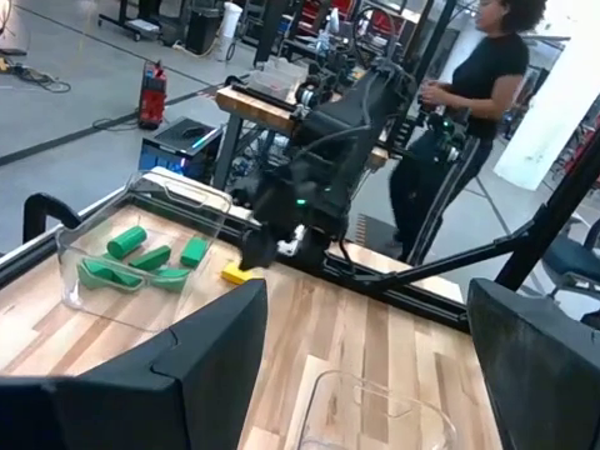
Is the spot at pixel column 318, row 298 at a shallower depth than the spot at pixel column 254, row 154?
yes
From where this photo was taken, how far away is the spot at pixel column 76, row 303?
57.1 cm
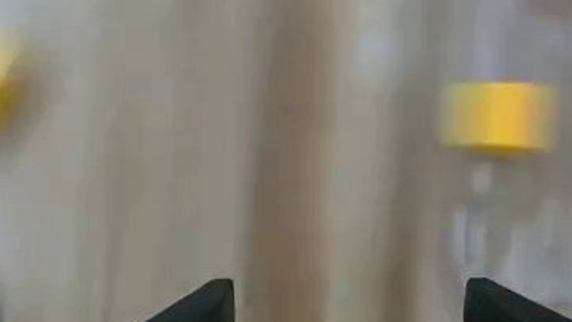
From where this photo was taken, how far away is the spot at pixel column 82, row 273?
27.0 cm
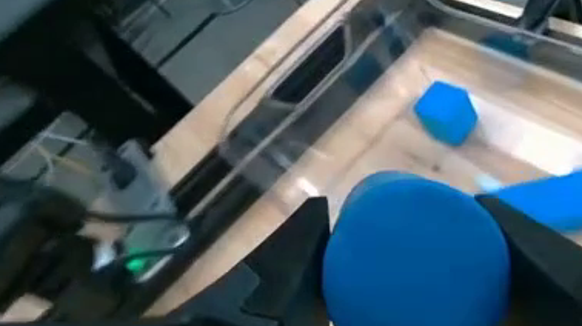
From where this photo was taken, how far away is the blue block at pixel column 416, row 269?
7.9 cm
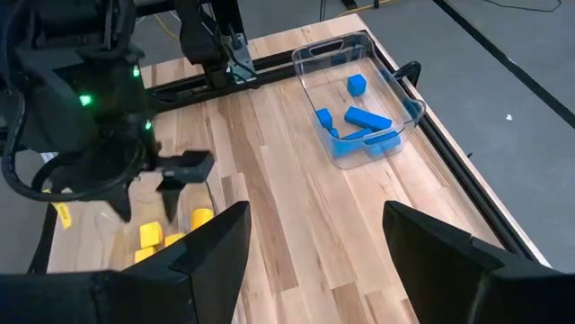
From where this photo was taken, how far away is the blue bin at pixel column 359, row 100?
63.9 cm
